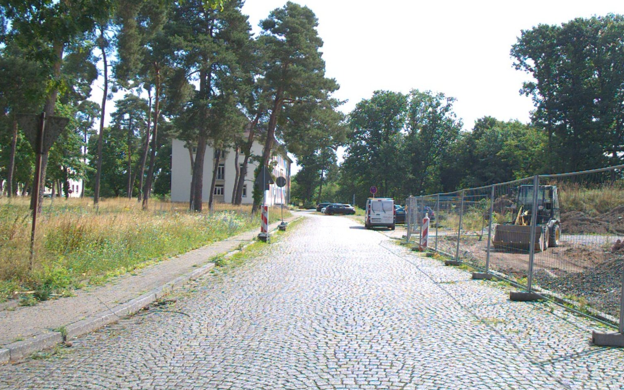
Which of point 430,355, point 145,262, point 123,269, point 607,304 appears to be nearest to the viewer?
point 430,355

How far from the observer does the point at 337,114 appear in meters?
69.4

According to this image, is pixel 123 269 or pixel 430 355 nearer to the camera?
pixel 430 355

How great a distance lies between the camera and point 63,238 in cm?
1298

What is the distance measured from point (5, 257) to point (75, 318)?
369 centimetres

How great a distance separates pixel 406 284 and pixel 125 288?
5.15 metres

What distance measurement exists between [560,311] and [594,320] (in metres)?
0.69

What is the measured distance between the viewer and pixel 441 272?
15.4 meters

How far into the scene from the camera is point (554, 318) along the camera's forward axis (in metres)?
8.98

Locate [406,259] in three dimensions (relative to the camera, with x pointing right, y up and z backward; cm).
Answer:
(278, -179, -1929)

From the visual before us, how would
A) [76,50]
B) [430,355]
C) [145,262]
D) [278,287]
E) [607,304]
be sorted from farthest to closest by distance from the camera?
[145,262] → [278,287] → [607,304] → [76,50] → [430,355]

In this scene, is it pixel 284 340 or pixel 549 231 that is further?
pixel 549 231

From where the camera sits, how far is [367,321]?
8.48 m

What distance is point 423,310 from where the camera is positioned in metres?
9.54

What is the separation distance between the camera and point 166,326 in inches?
328

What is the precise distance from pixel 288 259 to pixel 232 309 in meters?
8.75

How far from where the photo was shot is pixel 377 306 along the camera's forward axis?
975 centimetres

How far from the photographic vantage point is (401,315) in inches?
357

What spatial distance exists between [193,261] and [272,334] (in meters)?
9.46

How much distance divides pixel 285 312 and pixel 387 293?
9.23ft

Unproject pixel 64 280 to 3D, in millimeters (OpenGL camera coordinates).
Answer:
(-3930, -1289, -10628)

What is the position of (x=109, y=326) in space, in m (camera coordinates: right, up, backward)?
(-2.58, -1.60, -8.51)

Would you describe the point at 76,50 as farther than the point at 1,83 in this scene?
No
